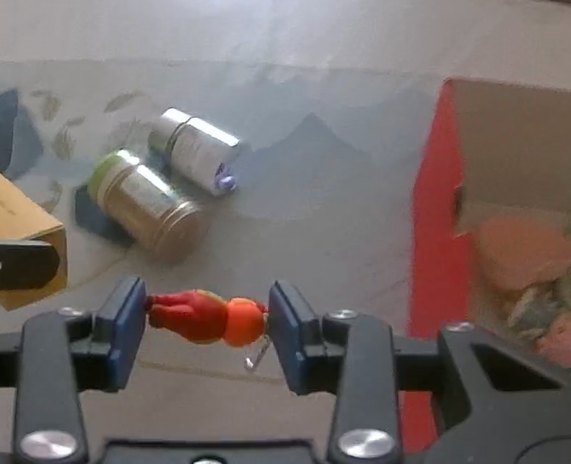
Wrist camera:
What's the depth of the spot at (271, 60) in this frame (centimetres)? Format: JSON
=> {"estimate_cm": 47.8}
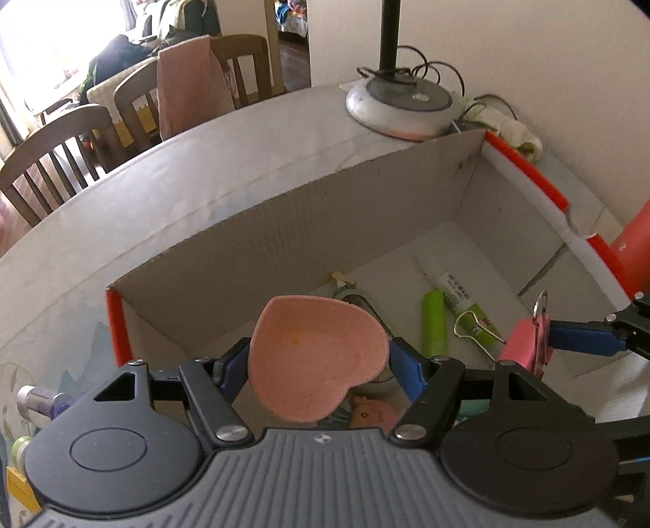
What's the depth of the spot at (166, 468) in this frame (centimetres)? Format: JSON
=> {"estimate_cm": 4.5}
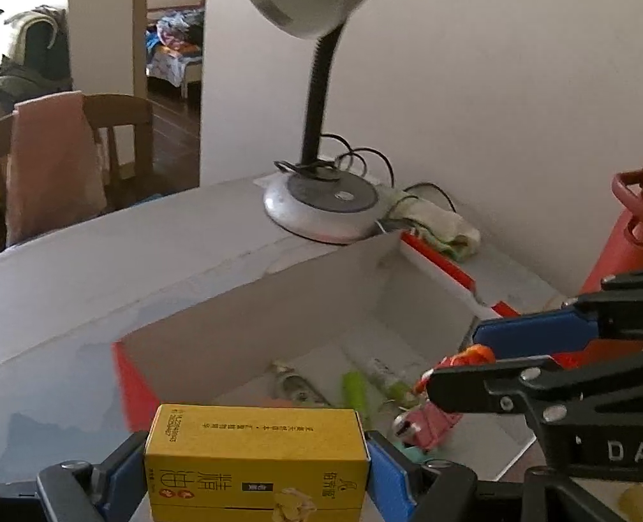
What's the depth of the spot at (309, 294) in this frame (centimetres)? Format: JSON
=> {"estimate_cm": 39.2}
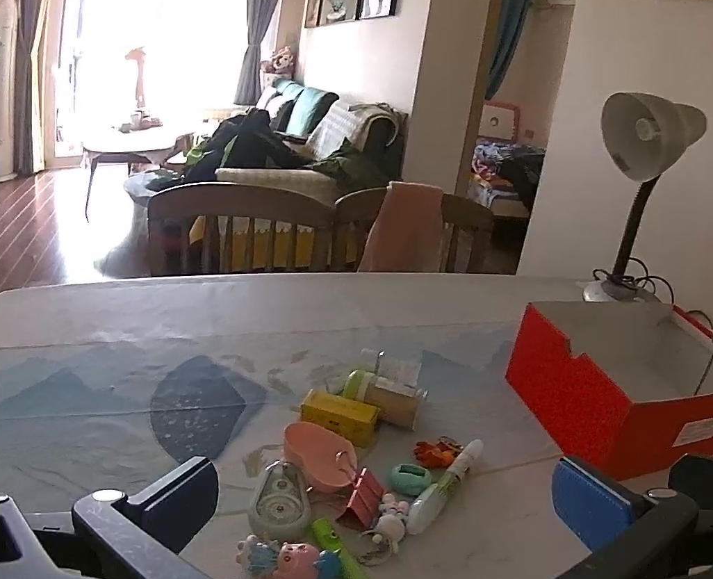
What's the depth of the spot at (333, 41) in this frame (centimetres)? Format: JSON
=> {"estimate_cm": 346.0}
